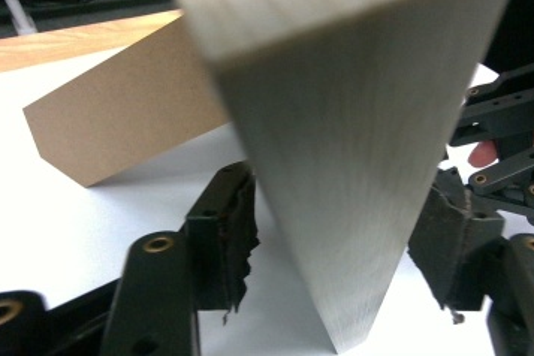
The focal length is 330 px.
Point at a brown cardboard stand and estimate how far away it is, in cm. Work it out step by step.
Position in the image: (123, 115)
Edge pixels: (100, 64), (144, 159)
Size in pixels = √((144 - 100)² + (159 - 64)²) = 105 px
Physical size ≈ 5.4 cm
Depth = focal length · physical size / size in pixels = 330 · 5.4 / 105 = 17.0 cm
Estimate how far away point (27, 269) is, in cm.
18.8
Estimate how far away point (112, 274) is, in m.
0.193
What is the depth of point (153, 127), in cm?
17.4
